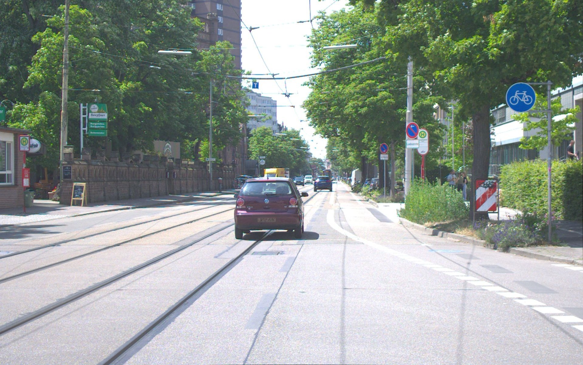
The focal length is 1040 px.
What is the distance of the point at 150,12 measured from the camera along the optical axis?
7649 cm

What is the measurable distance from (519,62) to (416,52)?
14.6 feet

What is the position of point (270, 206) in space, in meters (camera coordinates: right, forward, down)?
(-0.45, 24.06, 0.62)

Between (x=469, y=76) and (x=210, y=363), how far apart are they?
46.7 ft

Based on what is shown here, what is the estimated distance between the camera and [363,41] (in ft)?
211

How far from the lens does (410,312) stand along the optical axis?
1147 cm

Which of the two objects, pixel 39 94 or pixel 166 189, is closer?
pixel 39 94

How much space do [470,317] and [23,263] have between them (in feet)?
33.0

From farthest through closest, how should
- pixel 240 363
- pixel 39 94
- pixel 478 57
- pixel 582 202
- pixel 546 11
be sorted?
pixel 39 94 > pixel 582 202 > pixel 478 57 > pixel 546 11 > pixel 240 363

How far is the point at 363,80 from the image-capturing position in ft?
198

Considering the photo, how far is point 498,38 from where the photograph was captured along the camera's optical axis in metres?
21.9

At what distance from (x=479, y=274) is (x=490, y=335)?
6359 millimetres

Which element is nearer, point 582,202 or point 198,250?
point 198,250

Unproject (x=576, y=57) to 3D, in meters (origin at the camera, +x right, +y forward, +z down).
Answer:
(5.75, 20.84, -2.41)

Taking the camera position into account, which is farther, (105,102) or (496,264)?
(105,102)

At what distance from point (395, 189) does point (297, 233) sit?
44846 mm

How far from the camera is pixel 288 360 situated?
8.69m

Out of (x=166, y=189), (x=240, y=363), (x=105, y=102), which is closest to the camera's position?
(x=240, y=363)

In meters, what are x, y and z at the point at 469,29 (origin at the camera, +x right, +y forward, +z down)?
(4.15, 23.93, -3.39)

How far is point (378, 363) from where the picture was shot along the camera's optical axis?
8495mm

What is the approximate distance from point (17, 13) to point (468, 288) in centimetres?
5530

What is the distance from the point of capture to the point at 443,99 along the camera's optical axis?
58.6 meters

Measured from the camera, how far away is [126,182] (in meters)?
60.8
